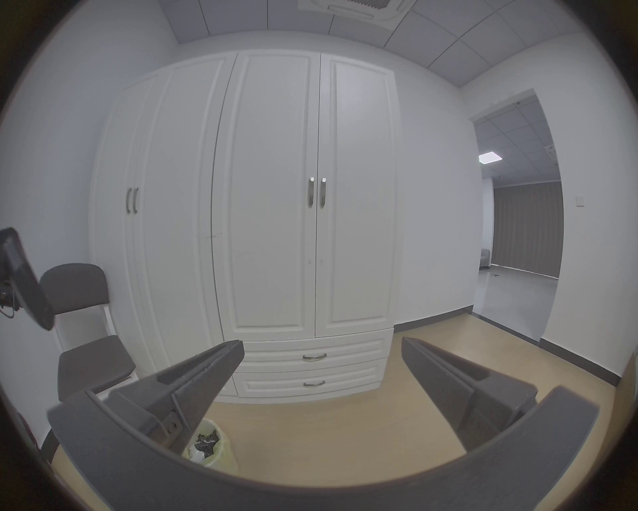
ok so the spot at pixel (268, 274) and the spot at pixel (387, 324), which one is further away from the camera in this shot spot at pixel (387, 324)
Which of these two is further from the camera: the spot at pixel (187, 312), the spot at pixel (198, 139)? spot at pixel (187, 312)
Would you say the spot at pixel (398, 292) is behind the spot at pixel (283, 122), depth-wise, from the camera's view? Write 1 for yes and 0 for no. 1
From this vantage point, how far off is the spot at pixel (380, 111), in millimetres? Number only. 614
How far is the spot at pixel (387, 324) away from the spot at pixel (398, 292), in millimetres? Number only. 168
